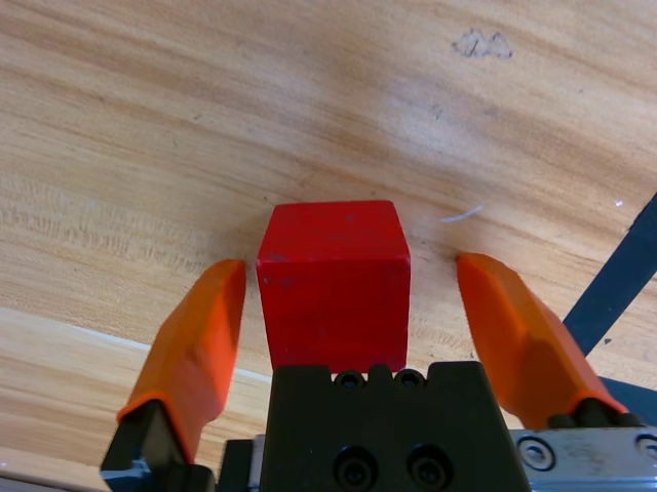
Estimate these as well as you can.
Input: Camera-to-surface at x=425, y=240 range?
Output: 6 inches
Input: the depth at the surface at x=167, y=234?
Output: 6 inches
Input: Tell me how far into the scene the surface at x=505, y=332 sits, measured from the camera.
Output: 4 inches
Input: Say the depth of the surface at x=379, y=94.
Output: 5 inches
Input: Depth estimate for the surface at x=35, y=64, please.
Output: 5 inches
